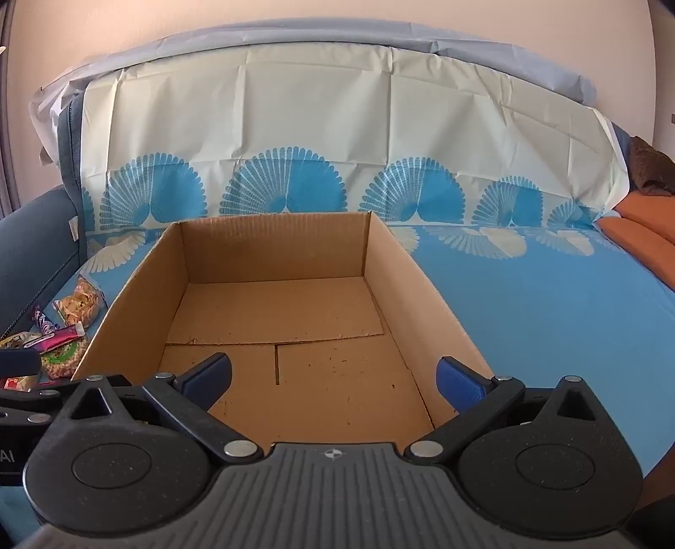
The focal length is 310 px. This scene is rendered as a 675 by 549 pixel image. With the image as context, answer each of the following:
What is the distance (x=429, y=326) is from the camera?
0.867 feet

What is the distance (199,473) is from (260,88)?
0.680 metres

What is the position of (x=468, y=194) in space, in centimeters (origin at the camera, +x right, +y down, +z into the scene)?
(33.2, -21.7, 70.4)

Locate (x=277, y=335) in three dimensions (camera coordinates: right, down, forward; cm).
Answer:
(-6.5, 6.0, 35.8)

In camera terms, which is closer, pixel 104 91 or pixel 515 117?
pixel 104 91

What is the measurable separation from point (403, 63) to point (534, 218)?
0.552 metres

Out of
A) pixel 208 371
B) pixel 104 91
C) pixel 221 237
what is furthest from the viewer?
pixel 104 91

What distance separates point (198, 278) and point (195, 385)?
37.2cm

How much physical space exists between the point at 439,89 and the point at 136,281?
2.362 ft

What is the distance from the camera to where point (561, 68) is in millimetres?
634

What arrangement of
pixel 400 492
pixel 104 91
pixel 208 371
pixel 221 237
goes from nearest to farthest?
pixel 400 492 < pixel 208 371 < pixel 221 237 < pixel 104 91

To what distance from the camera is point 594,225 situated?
2.580 ft

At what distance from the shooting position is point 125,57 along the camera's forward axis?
1.505 feet

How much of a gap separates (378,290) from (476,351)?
236 millimetres

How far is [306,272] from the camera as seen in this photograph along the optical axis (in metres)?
0.453

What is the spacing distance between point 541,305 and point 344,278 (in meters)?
0.348

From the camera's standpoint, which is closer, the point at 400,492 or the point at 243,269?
the point at 400,492

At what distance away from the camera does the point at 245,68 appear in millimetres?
530

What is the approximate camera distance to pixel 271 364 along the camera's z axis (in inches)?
12.59

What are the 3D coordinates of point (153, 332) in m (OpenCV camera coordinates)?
(-0.197, 0.054, 0.302)

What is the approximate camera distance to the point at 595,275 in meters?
0.550

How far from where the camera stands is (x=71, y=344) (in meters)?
0.304

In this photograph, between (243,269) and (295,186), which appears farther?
(295,186)
